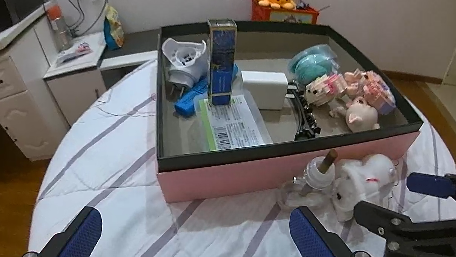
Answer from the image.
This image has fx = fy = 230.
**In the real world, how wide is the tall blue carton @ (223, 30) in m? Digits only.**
0.020

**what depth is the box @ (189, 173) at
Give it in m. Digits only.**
0.161

